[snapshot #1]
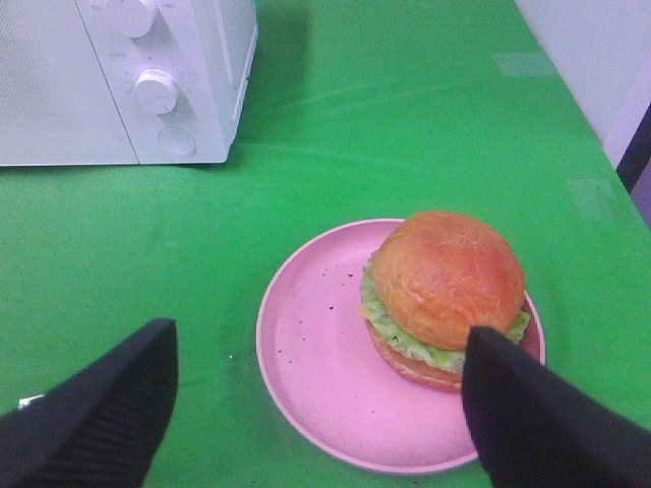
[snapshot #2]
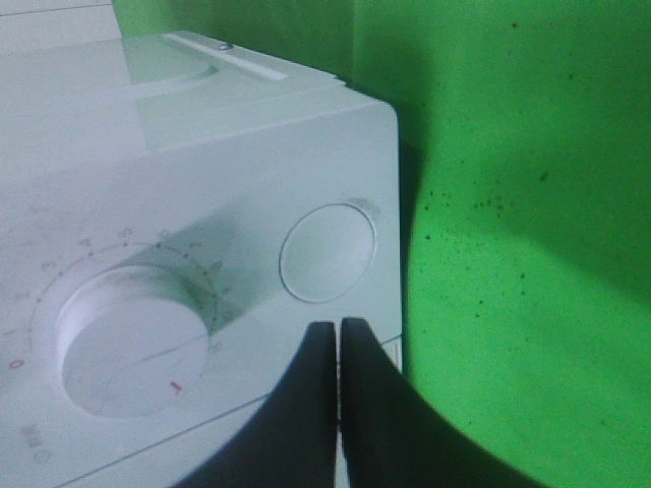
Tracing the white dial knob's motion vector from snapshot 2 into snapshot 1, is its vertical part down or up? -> up
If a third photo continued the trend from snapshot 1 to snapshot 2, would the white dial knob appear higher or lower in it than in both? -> lower
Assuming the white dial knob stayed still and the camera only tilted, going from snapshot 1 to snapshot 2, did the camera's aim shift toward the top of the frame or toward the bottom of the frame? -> toward the top of the frame
